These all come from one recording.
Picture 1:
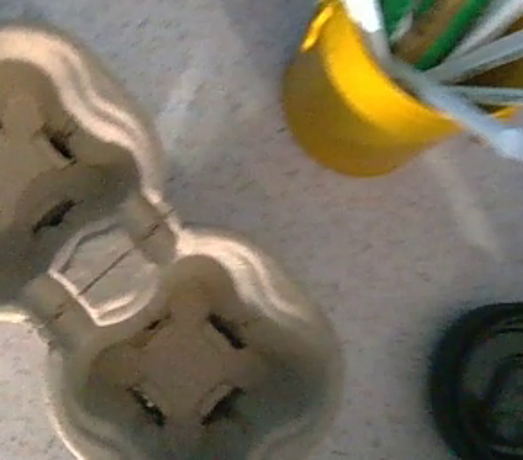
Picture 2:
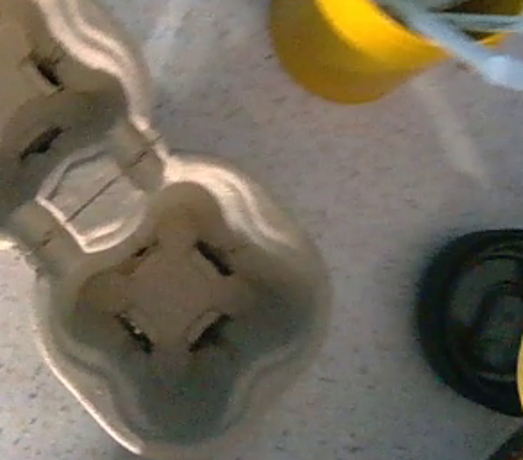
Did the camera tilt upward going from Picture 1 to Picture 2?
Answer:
No.
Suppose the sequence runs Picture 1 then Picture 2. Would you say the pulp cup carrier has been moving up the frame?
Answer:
Yes.
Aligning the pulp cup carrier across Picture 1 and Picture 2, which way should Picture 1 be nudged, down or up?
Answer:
Up.
